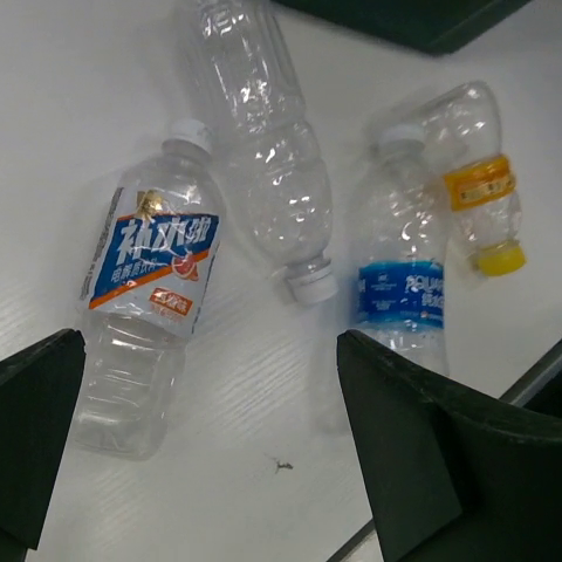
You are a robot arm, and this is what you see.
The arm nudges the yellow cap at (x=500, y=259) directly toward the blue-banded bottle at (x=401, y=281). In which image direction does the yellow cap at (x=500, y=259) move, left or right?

Left

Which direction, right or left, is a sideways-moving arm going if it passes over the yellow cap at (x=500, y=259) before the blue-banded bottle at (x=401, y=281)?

Left

